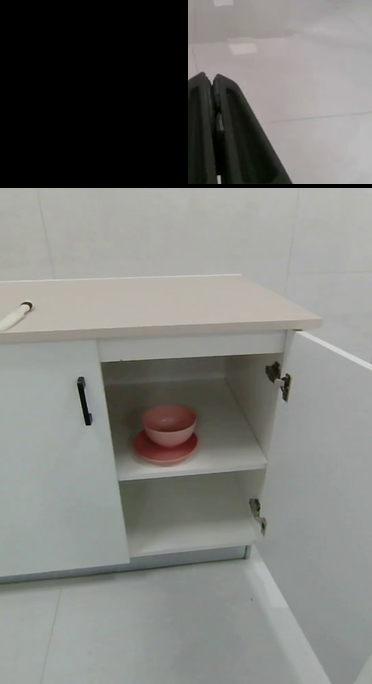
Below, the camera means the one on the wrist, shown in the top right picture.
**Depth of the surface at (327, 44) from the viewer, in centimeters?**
Approximately 139.8 centimeters.

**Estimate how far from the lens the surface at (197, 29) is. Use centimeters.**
The camera is 135.2 centimeters from the surface at (197, 29).

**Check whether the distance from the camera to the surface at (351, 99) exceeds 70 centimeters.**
yes

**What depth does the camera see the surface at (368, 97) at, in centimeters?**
About 119.6 centimeters from the camera.

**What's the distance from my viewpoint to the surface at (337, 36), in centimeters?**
I'd estimate 144.9 centimeters.

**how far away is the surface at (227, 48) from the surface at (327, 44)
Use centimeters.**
Straight line: 39.3 centimeters.

